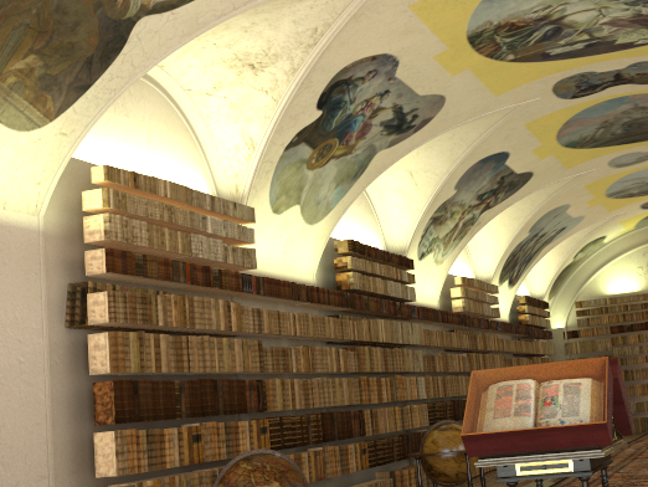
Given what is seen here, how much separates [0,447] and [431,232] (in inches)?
576

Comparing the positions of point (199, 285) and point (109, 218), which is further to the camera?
point (199, 285)

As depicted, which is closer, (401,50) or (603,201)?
(401,50)

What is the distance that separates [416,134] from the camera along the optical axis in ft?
65.8

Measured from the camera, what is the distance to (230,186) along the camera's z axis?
1683 cm

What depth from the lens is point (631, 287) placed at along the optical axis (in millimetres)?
39167

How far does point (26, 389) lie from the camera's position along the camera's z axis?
39.3ft

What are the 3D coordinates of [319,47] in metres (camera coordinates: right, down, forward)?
(-0.06, -2.71, 15.27)

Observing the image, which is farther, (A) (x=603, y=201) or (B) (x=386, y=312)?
(A) (x=603, y=201)

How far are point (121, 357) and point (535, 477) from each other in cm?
534

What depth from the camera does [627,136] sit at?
25453 mm

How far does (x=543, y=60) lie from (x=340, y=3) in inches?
222

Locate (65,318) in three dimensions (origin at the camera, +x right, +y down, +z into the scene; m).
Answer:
(-2.94, 0.86, 12.94)

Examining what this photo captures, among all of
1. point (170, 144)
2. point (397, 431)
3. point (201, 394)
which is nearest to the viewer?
point (201, 394)

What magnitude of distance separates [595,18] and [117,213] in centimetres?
842

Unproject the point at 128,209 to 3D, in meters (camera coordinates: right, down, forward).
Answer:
(-2.29, -0.41, 13.25)

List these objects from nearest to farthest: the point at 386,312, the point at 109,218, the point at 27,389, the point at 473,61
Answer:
1. the point at 27,389
2. the point at 109,218
3. the point at 473,61
4. the point at 386,312

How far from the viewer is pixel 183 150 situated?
52.8 feet

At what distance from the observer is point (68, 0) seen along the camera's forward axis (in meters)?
11.4

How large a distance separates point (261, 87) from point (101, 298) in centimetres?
450

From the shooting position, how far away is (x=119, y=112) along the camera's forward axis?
14625mm

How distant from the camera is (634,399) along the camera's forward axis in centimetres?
3870

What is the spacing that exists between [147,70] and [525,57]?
791 cm
